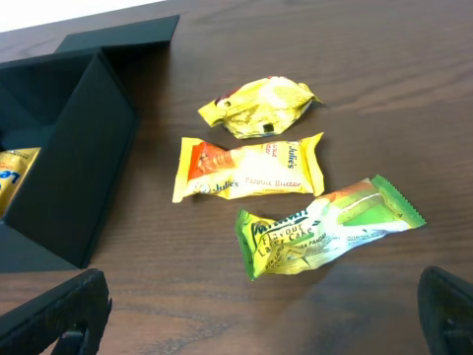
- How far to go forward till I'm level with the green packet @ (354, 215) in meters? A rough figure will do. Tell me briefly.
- The green packet @ (354, 215): 0.11 m.
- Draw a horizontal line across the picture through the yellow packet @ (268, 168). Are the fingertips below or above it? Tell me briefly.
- The fingertips appear below the yellow packet @ (268, 168) in the picture.
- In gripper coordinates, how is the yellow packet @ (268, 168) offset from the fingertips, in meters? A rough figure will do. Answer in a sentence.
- The gripper should go 0.01 m to the right, 0.03 m down and 0.16 m forward.
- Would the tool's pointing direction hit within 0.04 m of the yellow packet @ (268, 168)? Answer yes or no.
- yes
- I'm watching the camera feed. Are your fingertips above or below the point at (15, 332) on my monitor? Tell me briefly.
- The fingertips appear above the point at (15, 332) in the 2D image.
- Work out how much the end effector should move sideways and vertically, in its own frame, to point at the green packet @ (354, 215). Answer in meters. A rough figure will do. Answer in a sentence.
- To center the green packet @ (354, 215) on the tool axis, the gripper moves 0.06 m to the right and 0.04 m down.
